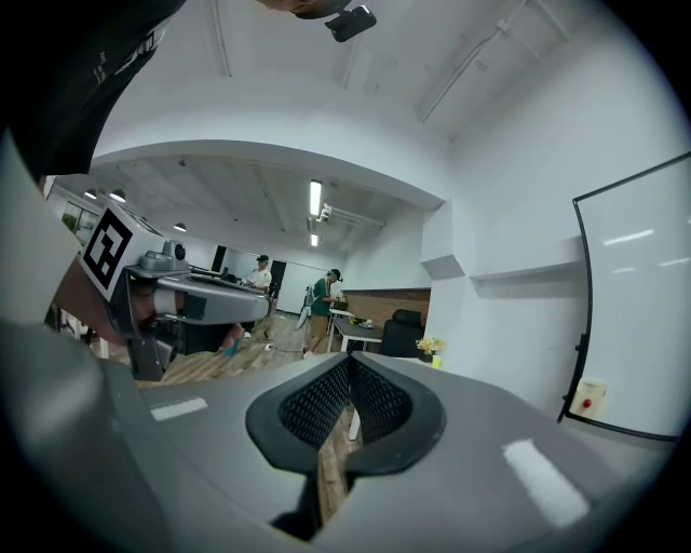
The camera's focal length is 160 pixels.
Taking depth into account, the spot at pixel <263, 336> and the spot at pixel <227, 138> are 11.0 feet apart.
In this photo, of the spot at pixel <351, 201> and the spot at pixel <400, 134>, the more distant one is the spot at pixel <351, 201>.
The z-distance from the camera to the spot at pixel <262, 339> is 9.5 feet.
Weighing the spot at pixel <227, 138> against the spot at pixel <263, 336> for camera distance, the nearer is the spot at pixel <227, 138>.
